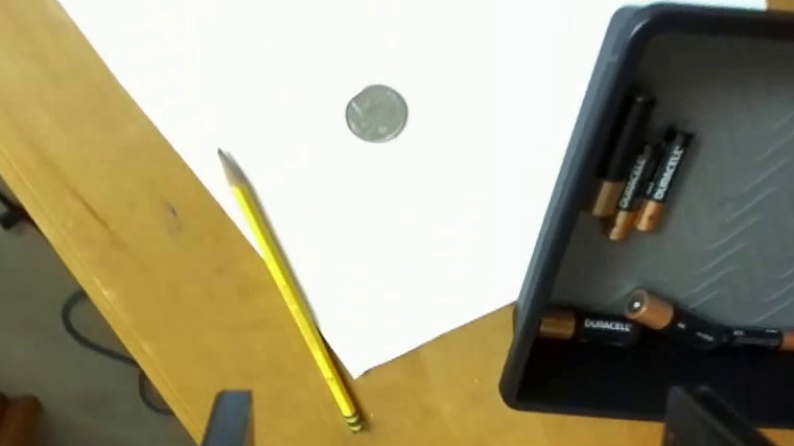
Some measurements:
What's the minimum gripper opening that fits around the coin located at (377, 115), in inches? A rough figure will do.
That'd be about 1 in.

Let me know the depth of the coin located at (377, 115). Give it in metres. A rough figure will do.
Depth: 0.30 m.

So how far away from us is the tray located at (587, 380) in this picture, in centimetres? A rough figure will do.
35 cm.

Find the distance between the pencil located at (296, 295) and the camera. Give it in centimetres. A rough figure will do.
Approximately 36 cm.

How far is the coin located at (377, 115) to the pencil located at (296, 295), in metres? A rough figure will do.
About 0.09 m, straight-line.

